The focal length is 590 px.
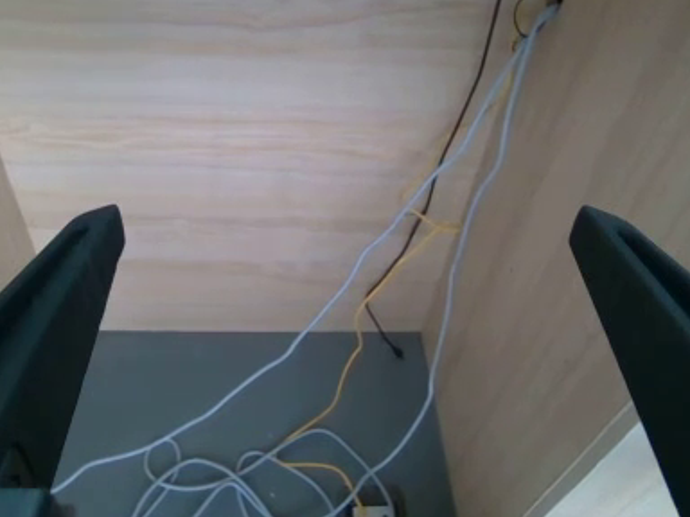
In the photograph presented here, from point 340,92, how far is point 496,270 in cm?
33.4

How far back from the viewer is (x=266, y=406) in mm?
1103

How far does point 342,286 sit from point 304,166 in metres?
0.283

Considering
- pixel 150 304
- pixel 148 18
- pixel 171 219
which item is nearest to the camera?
pixel 148 18

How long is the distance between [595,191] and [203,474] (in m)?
0.757

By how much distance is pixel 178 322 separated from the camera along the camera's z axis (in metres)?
1.167

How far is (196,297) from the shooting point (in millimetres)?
1117

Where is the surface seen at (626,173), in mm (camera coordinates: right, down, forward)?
(270, -81, 602)

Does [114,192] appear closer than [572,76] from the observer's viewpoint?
No

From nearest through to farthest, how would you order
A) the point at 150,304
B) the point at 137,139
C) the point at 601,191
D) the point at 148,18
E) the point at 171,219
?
the point at 601,191
the point at 148,18
the point at 137,139
the point at 171,219
the point at 150,304

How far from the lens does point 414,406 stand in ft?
3.740

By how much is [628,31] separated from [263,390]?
0.815 m

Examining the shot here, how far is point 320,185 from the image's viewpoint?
0.952 metres

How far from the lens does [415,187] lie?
966 millimetres

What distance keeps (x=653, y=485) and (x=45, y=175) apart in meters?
0.893

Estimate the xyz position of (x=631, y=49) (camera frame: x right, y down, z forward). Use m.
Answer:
(0.272, -0.198, 0.594)

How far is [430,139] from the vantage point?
0.903 m

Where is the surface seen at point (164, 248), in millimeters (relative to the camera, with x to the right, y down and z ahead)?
(-306, -14, 1024)

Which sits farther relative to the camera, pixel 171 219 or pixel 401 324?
pixel 401 324

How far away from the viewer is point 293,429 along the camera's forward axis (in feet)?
3.557

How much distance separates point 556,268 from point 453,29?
326mm

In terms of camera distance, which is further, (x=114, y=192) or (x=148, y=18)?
(x=114, y=192)

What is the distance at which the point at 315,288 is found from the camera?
1123 mm
